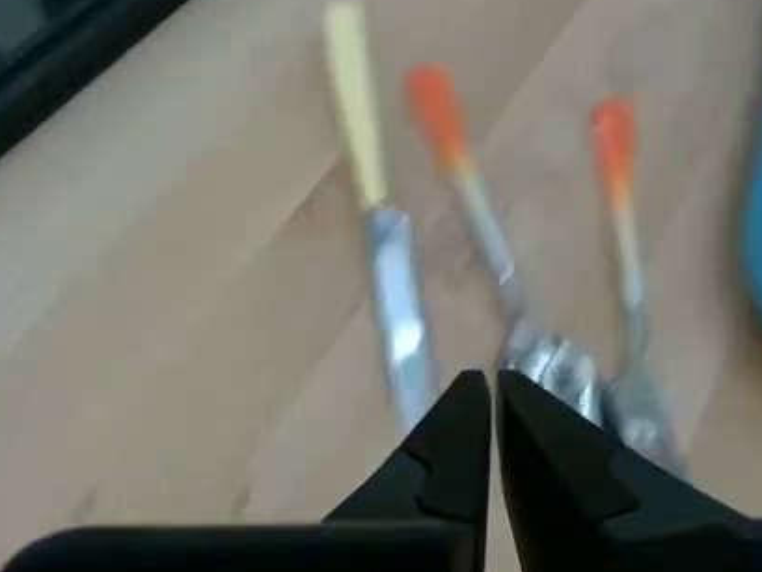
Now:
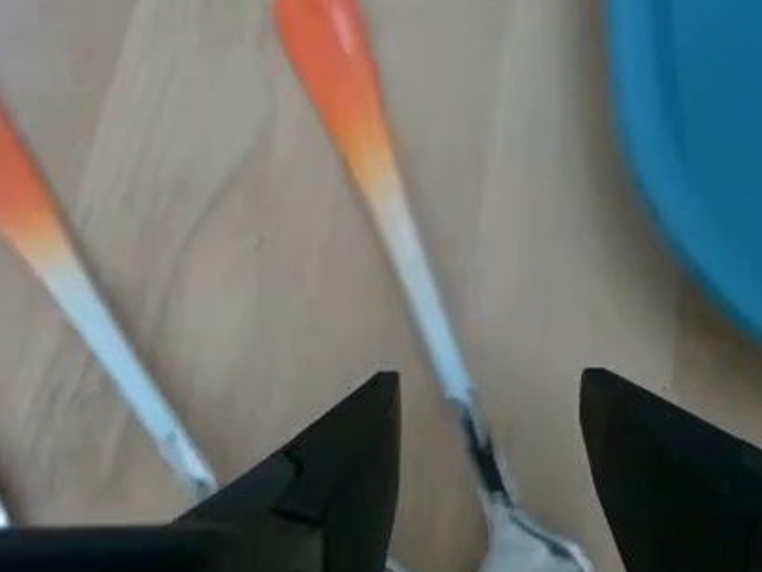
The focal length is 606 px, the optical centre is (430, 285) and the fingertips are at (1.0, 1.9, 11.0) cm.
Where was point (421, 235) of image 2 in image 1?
[636, 231]
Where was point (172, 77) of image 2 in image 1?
[535, 116]
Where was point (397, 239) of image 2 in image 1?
[623, 230]
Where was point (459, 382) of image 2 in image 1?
[636, 296]
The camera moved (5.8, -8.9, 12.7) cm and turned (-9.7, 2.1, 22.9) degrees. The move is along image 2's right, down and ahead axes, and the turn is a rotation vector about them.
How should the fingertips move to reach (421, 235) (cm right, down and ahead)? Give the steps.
Same point in image 1: (636, 231)
Lens distortion: small
With the camera's turn undone = (636, 231) rotated by (9.7, -2.1, -22.9) degrees = (561, 54)
Parallax in y = 54 - 235 = -181 px
Pixels from centre = 54 - 285 = -231 px
Depth = (focal length * move down - pixels from centre * move ahead) / parallax = (606 * (-8.9) - (-231) * 12.7) / (-181) = (-5393.4 - (-2933.7)) / (-181) = -2459.7 / (-181) = 13.6 cm
Right of the camera = (x - centre x) * depth / focal length = (421 - 430) * 13.6 / 606 = -0.2 cm
Down from the camera = (y - centre y) * depth / focal length = (235 - 285) * 13.6 / 606 = -1.1 cm
From the fingertips = (right, down, depth) - fingertips = (-0.2, -1.1, 13.6) - (1.0, 1.9, 11.0) = (-1.2, -3.0, 2.6) cm
Between the fingers? no
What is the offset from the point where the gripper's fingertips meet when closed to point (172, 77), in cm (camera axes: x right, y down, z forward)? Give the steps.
Same point in image 1: (535, 116)
Lens distortion: small
With the camera's turn undone = (535, 116) rotated by (9.7, -2.1, -22.9) degrees = (419, -23)
Parallax in x = 419 - 172 = 247 px
Pixels from centre = 419 - 430 = -11 px
Depth = (focal length * move right - pixels from centre * move ahead) / parallax = (606 * 5.8 - (-11) * 12.7) / 247 = (3514.8 - (-139.7)) / 247 = 3654.5 / 247 = 14.8 cm
Right of the camera = (x - centre x) * depth / focal length = (172 - 430) * 14.8 / 606 = -6.3 cm
Down from the camera = (y - centre y) * depth / focal length = (77 - 285) * 14.8 / 606 = -5.1 cm
From the fingertips = (right, down, depth) - fingertips = (-6.3, -5.1, 14.8) - (1.0, 1.9, 11.0) = (-7.3, -7.0, 3.8) cm
Between the fingers? no
